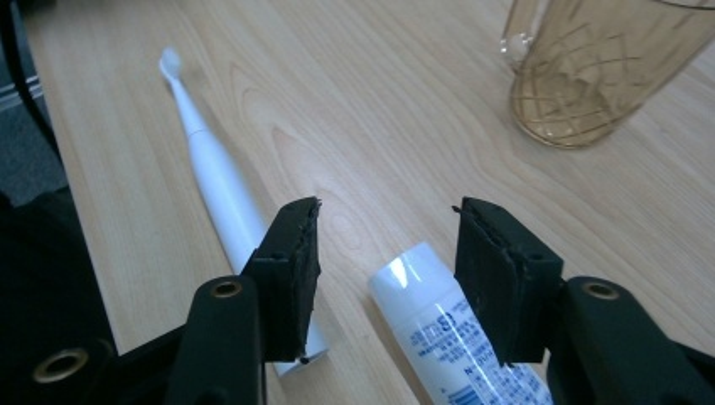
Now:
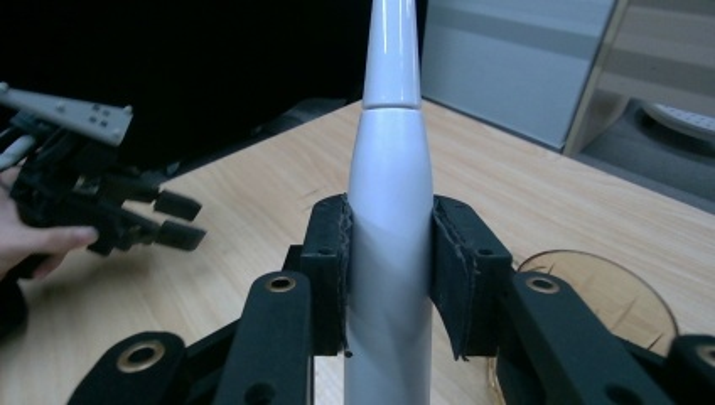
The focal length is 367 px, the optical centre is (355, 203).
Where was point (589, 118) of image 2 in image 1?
out of view
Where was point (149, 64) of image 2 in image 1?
out of view
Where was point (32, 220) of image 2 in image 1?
out of view
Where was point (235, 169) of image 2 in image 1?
out of view
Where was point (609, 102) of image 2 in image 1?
out of view
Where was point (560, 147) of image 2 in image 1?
out of view
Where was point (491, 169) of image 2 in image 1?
out of view
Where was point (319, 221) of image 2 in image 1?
on the gripper
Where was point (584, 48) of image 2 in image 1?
out of view
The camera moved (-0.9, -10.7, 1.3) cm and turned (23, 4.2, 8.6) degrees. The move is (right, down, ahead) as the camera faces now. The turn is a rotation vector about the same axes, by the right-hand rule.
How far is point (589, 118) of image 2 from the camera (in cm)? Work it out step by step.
Same point in image 1: out of view, so can't triangulate
Depth by eye ≈ 137.0 cm
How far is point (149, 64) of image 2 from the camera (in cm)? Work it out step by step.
Same point in image 1: out of view, so can't triangulate
Depth by eye ≈ 109.0 cm
